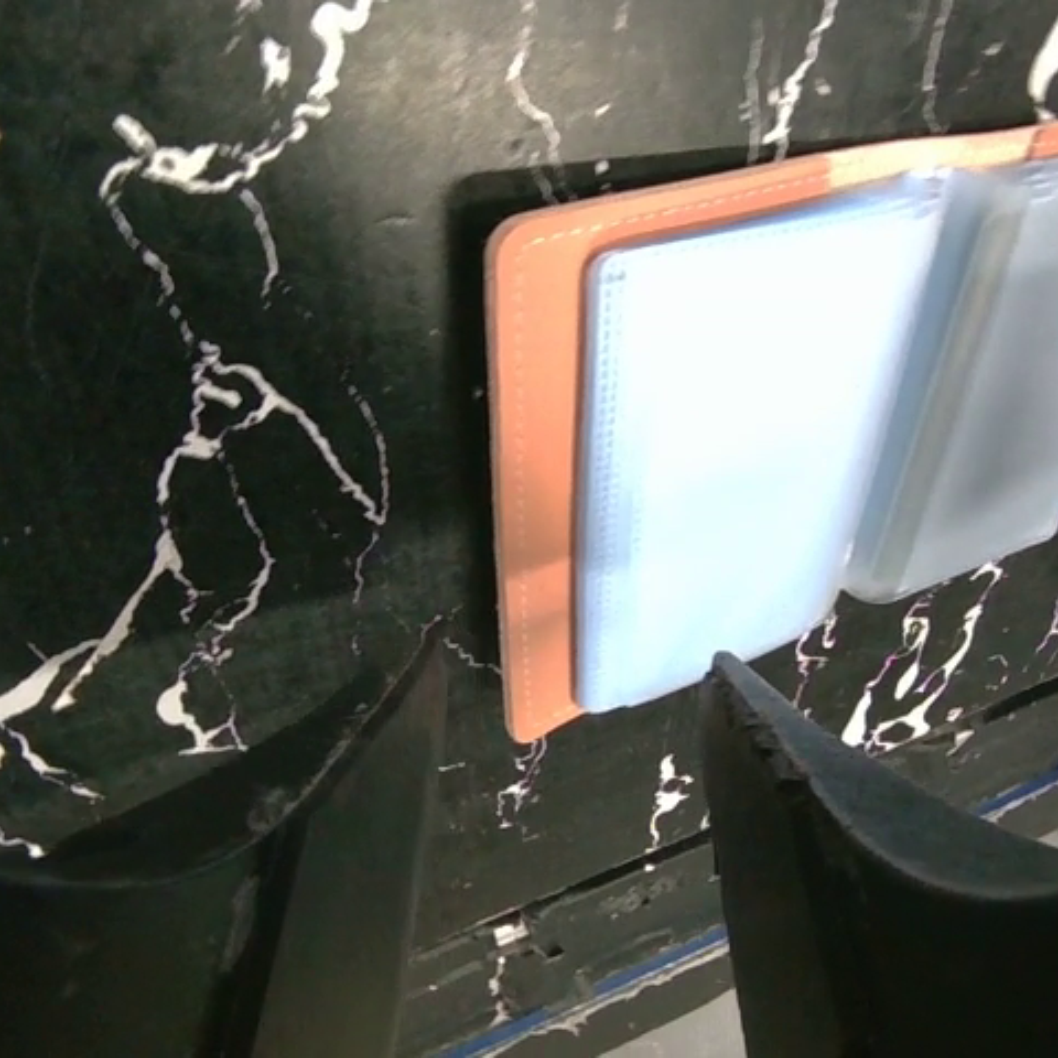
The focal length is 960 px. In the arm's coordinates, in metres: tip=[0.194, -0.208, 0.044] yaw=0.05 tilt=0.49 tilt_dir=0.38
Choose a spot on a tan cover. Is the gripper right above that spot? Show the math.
Tan cover: pixel (541, 247)
Spot straight below the gripper: (518, 581)
Gap right in the picture ≈ 0.006 m
Gap up in the picture ≈ 0.058 m
Picture right, in the arm's axes = (cos(yaw), sin(yaw)) = (cos(0.05), sin(0.05)) = (0.999, 0.050)
Picture up, in the arm's axes = (-sin(yaw), cos(yaw)) = (-0.050, 0.999)
Move = gap right * picture right + gap up * picture up = 0.006 * (0.999, 0.050) + 0.058 * (-0.050, 0.999) = (0.003, 0.058) m
New position = tip + move = (0.194, -0.208) + (0.003, 0.058) = (0.197, -0.150) m
Length of the move = sqrt(0.003^2 + 0.058^2) = 0.058 m
Lined up (within 0.02 m)? 0.058 >= 0.02, so no
